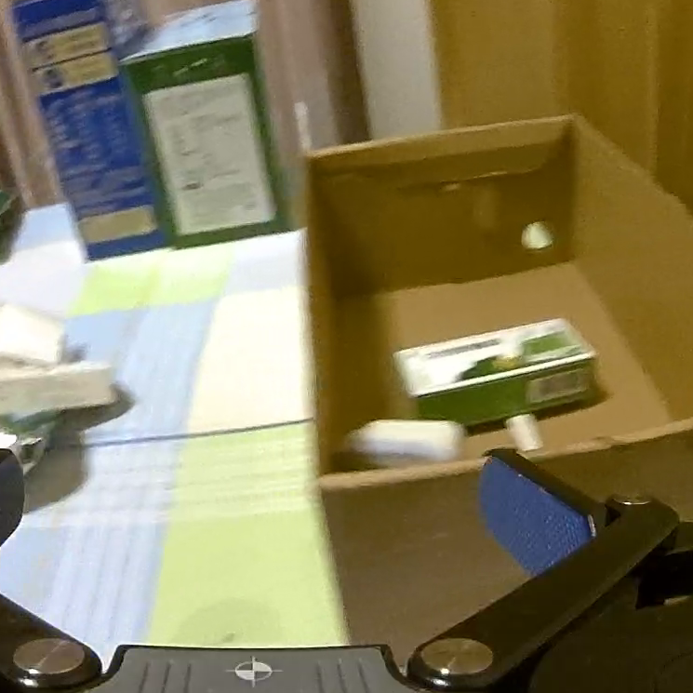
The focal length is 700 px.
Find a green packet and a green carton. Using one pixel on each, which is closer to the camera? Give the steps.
Green packet: pixel (525, 369), depth ≈ 38.5 cm
Green carton: pixel (199, 84), depth ≈ 61.1 cm
Comparison: 38.5 < 61.1
Closer: green packet
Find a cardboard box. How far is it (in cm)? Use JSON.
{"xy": [75, 33], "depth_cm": 59.6}
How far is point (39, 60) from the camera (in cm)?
60.8
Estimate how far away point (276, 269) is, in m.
0.629
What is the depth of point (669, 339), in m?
0.363
